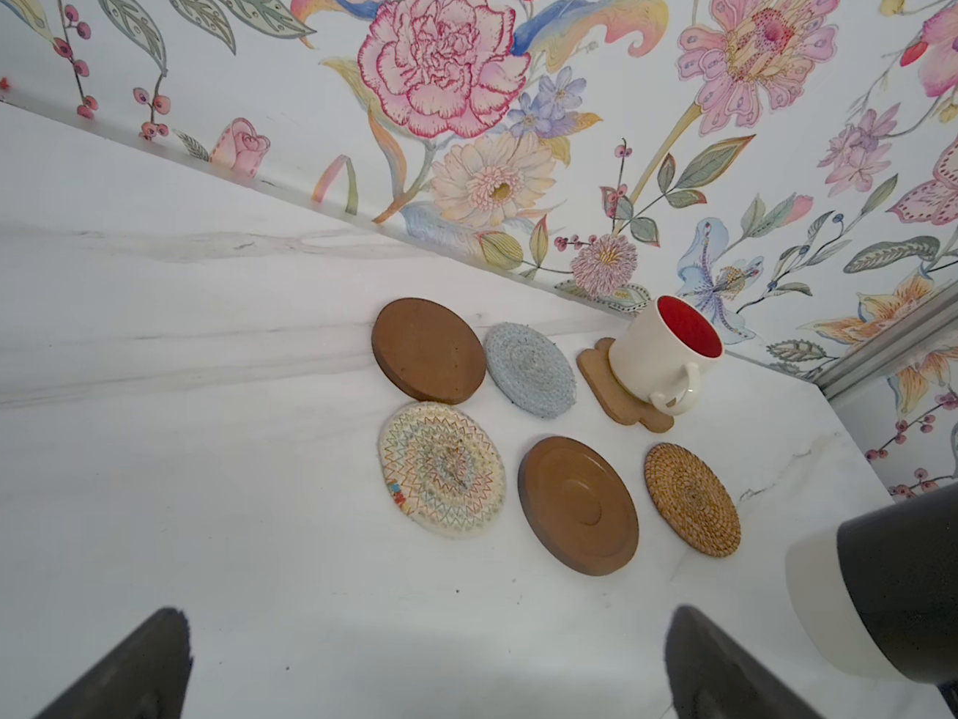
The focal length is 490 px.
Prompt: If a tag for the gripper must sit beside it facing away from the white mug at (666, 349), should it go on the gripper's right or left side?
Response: Left.

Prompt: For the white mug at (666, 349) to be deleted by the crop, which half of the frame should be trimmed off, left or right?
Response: Right.

